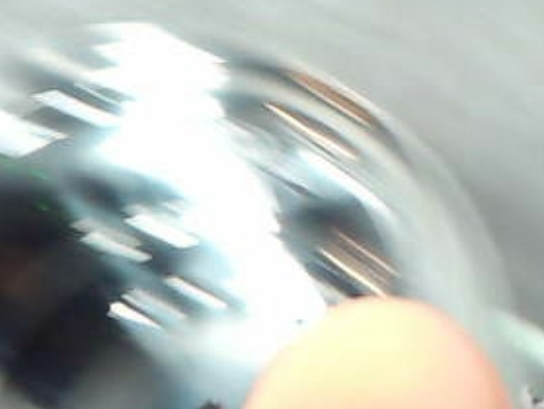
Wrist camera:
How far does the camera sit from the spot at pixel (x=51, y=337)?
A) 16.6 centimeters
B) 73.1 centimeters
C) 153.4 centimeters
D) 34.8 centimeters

D) 34.8 centimeters

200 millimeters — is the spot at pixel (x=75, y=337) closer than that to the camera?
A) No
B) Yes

A) No

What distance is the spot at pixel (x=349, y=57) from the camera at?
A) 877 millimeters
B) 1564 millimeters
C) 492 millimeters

C) 492 millimeters

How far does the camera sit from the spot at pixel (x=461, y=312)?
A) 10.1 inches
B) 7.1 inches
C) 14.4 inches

A) 10.1 inches

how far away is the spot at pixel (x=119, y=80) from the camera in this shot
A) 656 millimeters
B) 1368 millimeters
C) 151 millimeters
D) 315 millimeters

D) 315 millimeters

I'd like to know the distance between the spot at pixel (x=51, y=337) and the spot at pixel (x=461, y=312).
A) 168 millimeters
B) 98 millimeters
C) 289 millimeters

A) 168 millimeters

